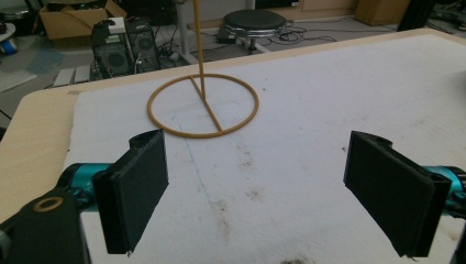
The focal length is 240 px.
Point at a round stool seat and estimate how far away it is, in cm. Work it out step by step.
Position in the image: (251, 23)
Edge pixels: (223, 23), (285, 23)
Size in the image = 285 - 223 = 62 px
Real size: about 29.8 cm
Depth = focal length * real size / size in the image = 240 * 29.8 / 62 = 115.4 cm
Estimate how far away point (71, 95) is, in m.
0.40
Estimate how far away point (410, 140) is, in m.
0.30
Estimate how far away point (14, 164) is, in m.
0.28
